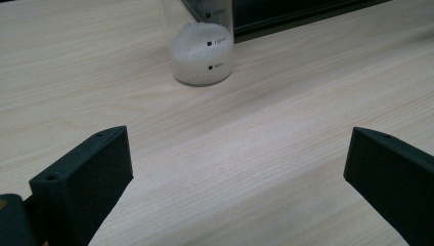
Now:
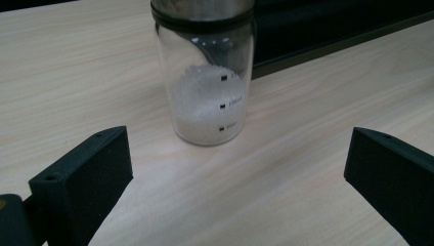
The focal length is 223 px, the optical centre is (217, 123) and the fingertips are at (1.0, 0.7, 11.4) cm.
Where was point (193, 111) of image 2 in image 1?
[188, 52]
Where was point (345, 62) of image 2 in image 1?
[328, 27]
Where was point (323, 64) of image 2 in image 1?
[308, 29]
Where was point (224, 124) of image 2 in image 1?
[212, 63]
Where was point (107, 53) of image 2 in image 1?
[119, 25]
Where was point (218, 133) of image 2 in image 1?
[208, 73]
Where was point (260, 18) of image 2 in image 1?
out of view
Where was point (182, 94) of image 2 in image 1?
[179, 42]
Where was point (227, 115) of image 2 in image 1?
[214, 54]
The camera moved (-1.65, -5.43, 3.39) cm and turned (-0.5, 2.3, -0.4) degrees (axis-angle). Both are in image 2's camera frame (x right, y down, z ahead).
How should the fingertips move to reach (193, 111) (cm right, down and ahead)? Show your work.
In image 1: (188, 52)
Lens distortion: small
With the camera's turn undone = (188, 52) rotated by (0.5, -2.3, 0.4) degrees = (179, 49)
Parallax in y = 49 - 111 = -62 px
Pixels from centre = 49 - 123 = -74 px
Depth = (focal length × move down - pixels from centre × move ahead) / parallax = (223 × (-5.43) - (-74) × 3.39) / (-62) = (-1210.89 - (-250.86)) / (-62) = -960.03 / (-62) = 15.5 cm
Right of the camera = (x - centre x) × depth / focal length = (193 - 217) × 15.5 / 223 = -1.7 cm
Down from the camera = (y - centre y) × depth / focal length = (111 - 123) × 15.5 / 223 = -0.8 cm
From the fingertips = (right, down, depth) - fingertips = (-1.7, -0.8, 15.5) - (1.0, 0.7, 11.4) = (-2.7, -1.5, 4.1) cm
If I closed now, would that point be between the fingertips? no
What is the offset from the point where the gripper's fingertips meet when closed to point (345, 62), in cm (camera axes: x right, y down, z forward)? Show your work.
In image 1: (328, 27)
Lens distortion: small
With the camera's turn undone = (328, 27) rotated by (0.5, -2.3, 0.4) degrees = (318, 27)
Parallax in y = 27 - 62 = -35 px
Pixels from centre = 27 - 123 = -96 px
Depth = (focal length × move down - pixels from centre × move ahead) / parallax = (223 × (-5.43) - (-96) × 3.39) / (-35) = (-1210.89 - (-325.44)) / (-35) = -885.45 / (-35) = 25.3 cm
Right of the camera ≈ 14.7 cm
Down from the camera ≈ -7.0 cm
From the fingertips = (right, down, depth) - fingertips = (14.7, -7.0, 25.3) - (1.0, 0.7, 11.4) = (13.7, -7.7, 13.9) cm
If I closed now, would that point be between the fingertips? no
